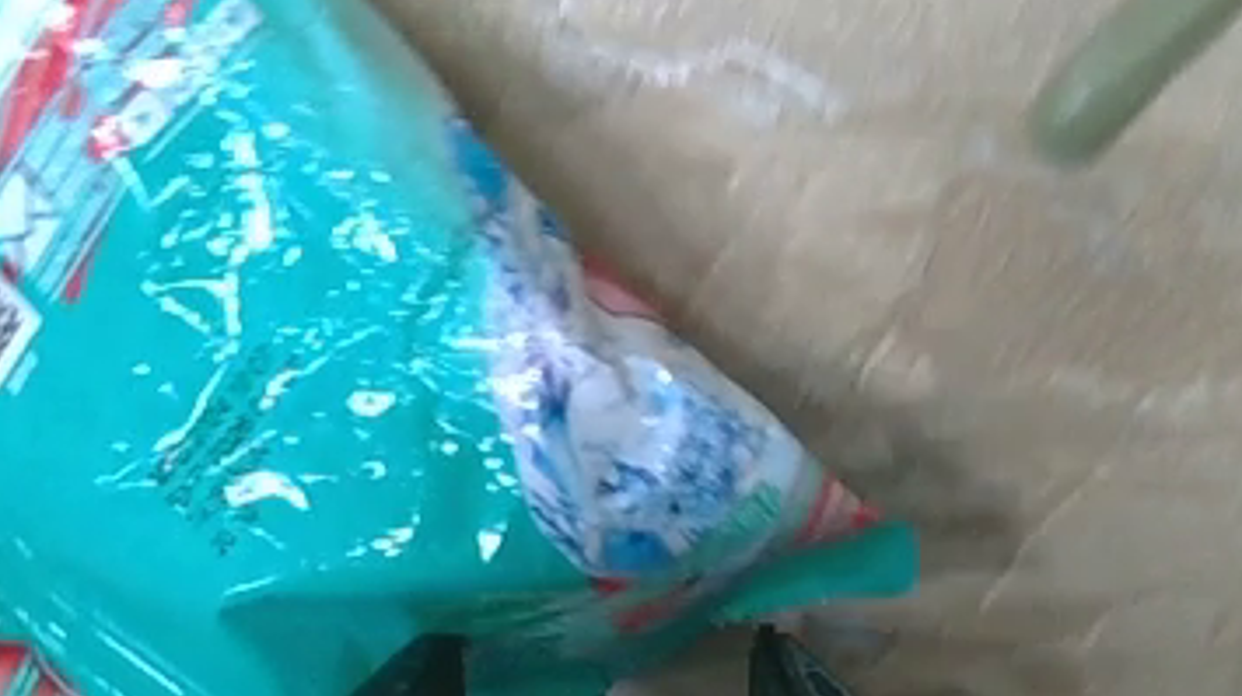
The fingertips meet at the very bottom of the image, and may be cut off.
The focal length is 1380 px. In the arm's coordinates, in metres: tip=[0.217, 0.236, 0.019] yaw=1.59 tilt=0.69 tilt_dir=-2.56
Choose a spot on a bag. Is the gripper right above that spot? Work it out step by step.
Bag: pixel (68, 278)
Where the gripper would land: (599, 666)
Offset right in the picture ≈ -0.045 m
Offset up in the picture ≈ 0.043 m
Picture right, in the arm's axes = (cos(yaw), sin(yaw)) = (cos(1.59), sin(1.59)) = (-0.019, 1.000)
Picture up, in the arm's axes = (-sin(yaw), cos(yaw)) = (-1.000, -0.019)
Move = offset right · picture right + offset up · picture up = -0.045 · (-0.019, 1.000) + 0.043 · (-1.000, -0.019) = (-0.042, -0.046) m
Goal = tip + move = (0.217, 0.236) + (-0.042, -0.046) = (0.175, 0.190) m
Distance to move = √((-0.042)² + (-0.046)²) = 0.062 m
Lined up (within 0.02 m)? 0.062 ≥ 0.02, so no
